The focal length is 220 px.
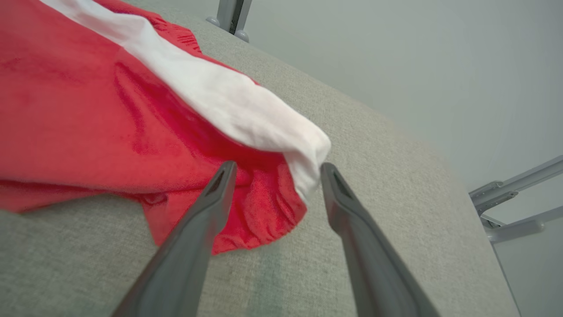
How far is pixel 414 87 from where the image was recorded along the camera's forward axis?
1.805 feet

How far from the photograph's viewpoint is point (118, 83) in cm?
12.8

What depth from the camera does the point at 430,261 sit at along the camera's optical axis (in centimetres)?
17.5

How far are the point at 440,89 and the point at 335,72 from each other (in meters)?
0.272

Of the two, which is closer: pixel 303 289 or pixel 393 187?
pixel 303 289

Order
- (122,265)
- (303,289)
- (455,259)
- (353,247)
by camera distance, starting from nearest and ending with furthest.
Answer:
(353,247), (122,265), (303,289), (455,259)

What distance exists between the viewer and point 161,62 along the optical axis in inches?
4.71

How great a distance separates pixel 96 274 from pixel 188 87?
97 millimetres

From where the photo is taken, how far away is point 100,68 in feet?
0.426

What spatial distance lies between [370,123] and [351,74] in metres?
0.338

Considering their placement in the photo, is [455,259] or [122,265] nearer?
[122,265]

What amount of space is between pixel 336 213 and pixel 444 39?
1.921 ft

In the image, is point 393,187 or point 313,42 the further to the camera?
point 313,42

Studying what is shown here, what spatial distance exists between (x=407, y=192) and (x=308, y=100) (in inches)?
5.58

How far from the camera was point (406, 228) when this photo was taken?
0.608 feet

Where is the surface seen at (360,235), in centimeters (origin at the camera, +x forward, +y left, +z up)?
(7.0, -2.6, -2.6)

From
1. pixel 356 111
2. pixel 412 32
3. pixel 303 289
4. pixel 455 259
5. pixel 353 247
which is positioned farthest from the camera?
pixel 412 32

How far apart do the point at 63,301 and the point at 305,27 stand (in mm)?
578

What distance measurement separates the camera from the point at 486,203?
0.727 m

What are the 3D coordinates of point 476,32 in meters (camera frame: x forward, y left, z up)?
(0.439, -0.425, 0.268)

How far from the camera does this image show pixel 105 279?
0.090 meters

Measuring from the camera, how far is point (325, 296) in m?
0.123

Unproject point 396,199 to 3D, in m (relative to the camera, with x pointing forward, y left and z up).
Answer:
(0.203, -0.111, -0.041)
